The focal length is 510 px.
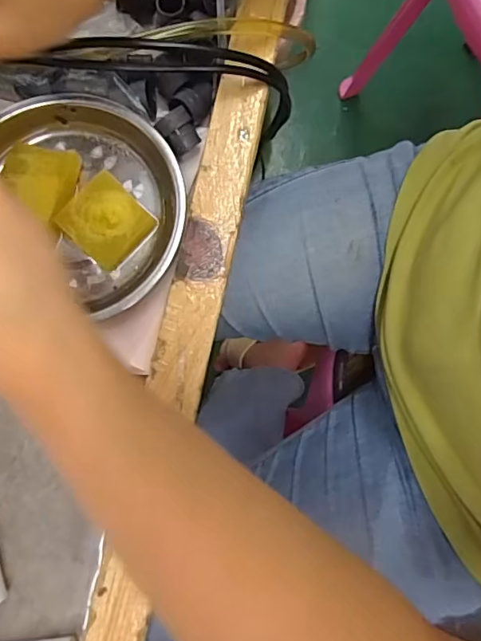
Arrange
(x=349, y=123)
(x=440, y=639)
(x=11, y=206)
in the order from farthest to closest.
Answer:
(x=349, y=123), (x=440, y=639), (x=11, y=206)

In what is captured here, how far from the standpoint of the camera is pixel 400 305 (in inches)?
14.57

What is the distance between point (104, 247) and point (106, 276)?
0.018 metres

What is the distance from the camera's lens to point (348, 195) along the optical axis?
1.328 feet

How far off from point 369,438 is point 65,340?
12.33 inches

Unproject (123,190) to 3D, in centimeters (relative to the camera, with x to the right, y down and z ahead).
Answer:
(-6.7, -7.6, 27.8)

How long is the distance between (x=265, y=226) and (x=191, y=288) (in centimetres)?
15.9

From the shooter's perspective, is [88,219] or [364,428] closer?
[88,219]

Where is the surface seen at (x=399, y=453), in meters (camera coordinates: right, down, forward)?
(0.120, 0.098, 0.408)

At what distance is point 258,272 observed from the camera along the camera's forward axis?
41.1 cm

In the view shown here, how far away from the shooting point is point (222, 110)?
28.2 cm

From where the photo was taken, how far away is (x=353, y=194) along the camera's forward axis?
40.4 cm

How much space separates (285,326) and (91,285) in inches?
7.88

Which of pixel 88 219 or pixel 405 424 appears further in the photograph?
pixel 405 424

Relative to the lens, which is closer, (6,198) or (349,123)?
(6,198)

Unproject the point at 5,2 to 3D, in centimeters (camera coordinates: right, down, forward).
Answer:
(-9.7, -13.1, 19.1)

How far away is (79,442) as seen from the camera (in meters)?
0.175

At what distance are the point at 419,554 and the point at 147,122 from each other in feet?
1.152

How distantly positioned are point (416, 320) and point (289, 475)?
0.174 meters

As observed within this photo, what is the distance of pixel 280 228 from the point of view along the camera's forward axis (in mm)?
405

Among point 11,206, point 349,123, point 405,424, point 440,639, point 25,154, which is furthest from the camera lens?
point 349,123

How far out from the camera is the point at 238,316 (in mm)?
437

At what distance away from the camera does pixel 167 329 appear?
0.871ft
